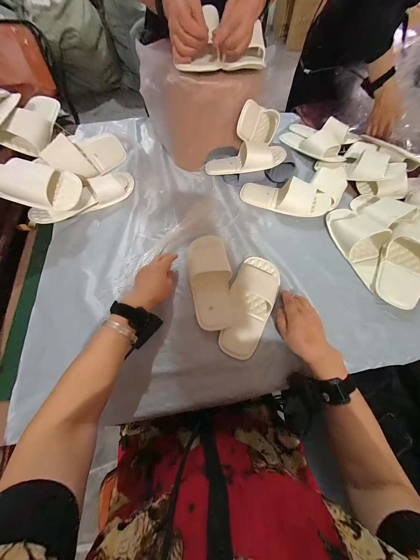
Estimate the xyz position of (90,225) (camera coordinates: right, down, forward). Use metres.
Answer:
(-0.321, -0.146, 0.518)

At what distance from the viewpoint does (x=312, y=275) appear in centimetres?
47.9

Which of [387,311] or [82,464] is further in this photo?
[387,311]

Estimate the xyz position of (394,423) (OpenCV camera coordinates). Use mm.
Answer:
(551, 428, 576)

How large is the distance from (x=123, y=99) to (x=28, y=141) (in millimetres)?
2152

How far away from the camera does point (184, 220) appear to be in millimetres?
528

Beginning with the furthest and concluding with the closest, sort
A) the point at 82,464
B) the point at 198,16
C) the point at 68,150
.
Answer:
1. the point at 68,150
2. the point at 198,16
3. the point at 82,464

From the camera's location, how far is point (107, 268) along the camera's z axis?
0.46 metres

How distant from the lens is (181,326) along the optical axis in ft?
1.35

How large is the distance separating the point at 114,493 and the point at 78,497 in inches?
11.75

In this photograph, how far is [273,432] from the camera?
0.41 metres

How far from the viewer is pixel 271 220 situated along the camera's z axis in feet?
1.78

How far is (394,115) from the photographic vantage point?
26.74 inches

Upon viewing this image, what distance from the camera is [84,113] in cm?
182.6

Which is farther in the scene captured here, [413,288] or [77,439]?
[413,288]

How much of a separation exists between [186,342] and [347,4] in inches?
52.97

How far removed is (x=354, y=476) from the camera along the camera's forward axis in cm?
28.0

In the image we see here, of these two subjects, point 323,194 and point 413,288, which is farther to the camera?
point 323,194

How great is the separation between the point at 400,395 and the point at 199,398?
0.63 meters

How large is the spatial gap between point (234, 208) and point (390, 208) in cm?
43.0

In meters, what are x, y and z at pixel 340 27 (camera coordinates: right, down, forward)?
(0.523, -1.015, 0.775)

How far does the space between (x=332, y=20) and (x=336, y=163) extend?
65.0 cm

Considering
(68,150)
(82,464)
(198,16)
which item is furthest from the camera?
(68,150)
